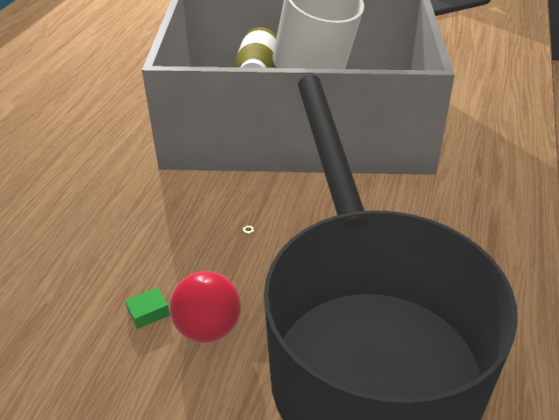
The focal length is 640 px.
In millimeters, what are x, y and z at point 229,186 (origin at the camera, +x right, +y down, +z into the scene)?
(-53, -24, 674)

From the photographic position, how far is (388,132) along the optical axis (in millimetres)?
653

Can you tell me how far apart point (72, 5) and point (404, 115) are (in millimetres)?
639

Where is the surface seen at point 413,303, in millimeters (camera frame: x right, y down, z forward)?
(115, 80, 545)

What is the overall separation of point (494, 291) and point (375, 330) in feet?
0.358

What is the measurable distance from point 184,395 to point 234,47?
0.472m

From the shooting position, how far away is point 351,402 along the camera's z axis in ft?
1.251

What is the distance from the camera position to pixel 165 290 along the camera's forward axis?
565mm

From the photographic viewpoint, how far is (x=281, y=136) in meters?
0.663

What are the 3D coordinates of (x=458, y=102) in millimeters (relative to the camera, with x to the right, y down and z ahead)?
(223, -134, 795)

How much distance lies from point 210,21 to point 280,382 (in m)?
0.502

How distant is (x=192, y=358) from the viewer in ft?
1.675

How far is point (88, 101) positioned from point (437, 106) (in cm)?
43.2

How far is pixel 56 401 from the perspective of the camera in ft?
1.585

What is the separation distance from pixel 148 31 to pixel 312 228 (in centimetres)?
58.9

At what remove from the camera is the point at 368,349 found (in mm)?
509

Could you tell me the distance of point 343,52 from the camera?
0.651 meters

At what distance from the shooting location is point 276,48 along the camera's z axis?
26.45 inches
